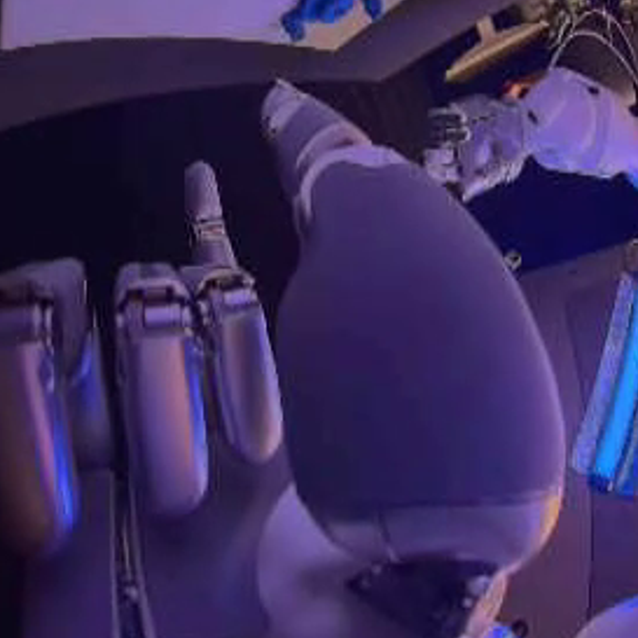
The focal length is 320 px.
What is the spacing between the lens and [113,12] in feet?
0.391

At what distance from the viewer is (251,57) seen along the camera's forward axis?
286 mm

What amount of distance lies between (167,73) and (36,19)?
0.505 ft

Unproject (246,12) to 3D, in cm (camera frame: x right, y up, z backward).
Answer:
(-5.5, 19.3, -19.4)

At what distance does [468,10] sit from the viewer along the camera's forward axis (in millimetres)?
417

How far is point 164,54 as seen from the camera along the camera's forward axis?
19.7cm

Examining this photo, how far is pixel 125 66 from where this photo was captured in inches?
7.03

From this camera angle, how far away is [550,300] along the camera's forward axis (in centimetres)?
206.6

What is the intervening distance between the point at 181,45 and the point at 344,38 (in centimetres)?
23.4

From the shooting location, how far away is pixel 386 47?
0.469 metres

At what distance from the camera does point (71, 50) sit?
125 millimetres

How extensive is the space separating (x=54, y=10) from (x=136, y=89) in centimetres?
14.1

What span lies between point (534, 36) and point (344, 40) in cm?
140.2

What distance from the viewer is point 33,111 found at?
0.151 m

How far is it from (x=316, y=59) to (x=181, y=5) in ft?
0.953

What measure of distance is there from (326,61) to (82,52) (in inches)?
14.67

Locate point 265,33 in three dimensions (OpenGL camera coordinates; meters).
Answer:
(-0.048, 0.214, -0.241)

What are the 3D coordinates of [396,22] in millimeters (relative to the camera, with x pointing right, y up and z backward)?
(122, 334, -360)
